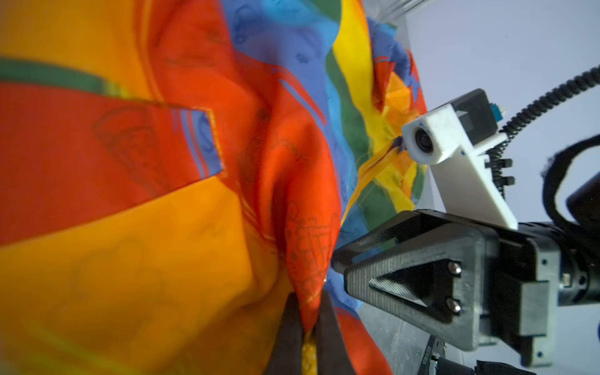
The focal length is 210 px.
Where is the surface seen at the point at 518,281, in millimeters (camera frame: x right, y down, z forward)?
(97, 41, 95)

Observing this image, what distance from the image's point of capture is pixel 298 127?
0.273 feet

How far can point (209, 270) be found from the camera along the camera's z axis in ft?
0.233

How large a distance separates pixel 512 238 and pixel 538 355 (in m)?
0.050

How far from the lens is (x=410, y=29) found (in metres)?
0.609

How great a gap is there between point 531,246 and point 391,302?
0.218 feet

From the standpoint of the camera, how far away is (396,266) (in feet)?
0.361

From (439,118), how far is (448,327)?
0.103 m

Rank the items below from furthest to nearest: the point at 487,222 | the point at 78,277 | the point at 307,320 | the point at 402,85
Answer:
the point at 402,85
the point at 487,222
the point at 307,320
the point at 78,277

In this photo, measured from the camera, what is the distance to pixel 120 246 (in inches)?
2.21

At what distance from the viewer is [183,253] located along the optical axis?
0.066m

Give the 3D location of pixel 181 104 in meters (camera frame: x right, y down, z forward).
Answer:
(-0.040, -0.025, 0.069)

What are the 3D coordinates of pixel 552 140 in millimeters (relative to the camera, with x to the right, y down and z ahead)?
(550, -94, 465)

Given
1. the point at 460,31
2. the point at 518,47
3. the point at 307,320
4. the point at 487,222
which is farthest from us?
the point at 460,31

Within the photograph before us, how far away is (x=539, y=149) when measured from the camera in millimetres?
477

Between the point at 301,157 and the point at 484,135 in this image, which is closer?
the point at 301,157

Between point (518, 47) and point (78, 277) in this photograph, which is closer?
point (78, 277)

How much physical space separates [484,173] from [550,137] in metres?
0.579

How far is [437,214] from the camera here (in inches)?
5.29

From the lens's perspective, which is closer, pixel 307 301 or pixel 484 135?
pixel 307 301

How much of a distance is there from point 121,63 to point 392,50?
9.88 inches

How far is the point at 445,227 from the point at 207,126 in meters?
0.123

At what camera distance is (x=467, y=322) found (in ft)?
0.344
